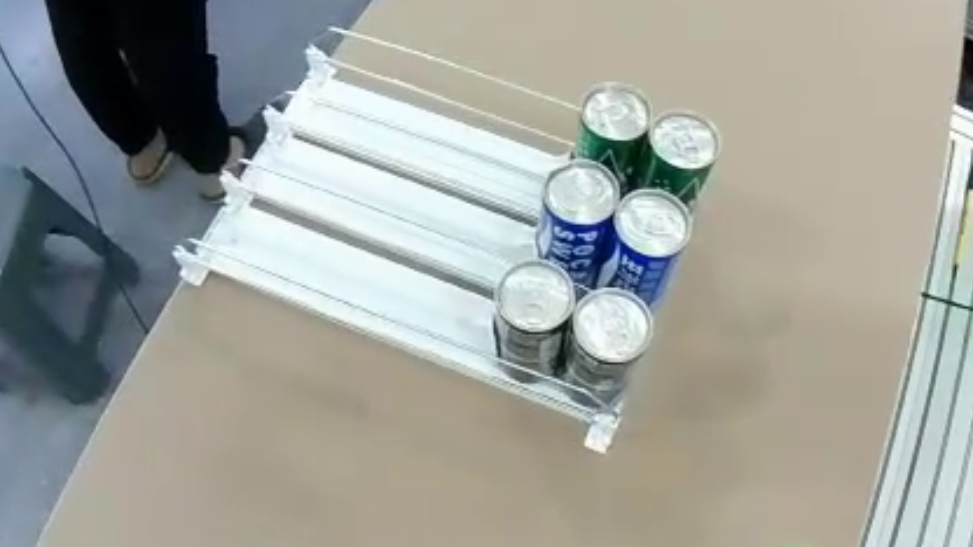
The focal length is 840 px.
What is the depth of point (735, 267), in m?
0.708
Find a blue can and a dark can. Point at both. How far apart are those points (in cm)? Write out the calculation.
Blue can: pixel (581, 195), depth ≈ 56.1 cm
Dark can: pixel (534, 291), depth ≈ 55.0 cm
Offset in the image plane ≈ 7.2 cm
Depth offset = 56.1 − 55.0 = 1.1 cm
Distance = √(offset in the image plane² + depth offset²) = √(7.2² + 1.1²) = 7.3 cm
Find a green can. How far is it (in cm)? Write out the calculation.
Location: (681, 155)
Edge pixels: (647, 143), (711, 165)
Span in the image = √((711 − 647)² + (165 − 143)²) = 68 px
Physical span ≈ 4.8 cm
Depth = focal length × physical span / span in the image = 840 × 4.8 / 68 = 59.3 cm
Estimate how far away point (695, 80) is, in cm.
78.4
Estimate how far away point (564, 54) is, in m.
0.785
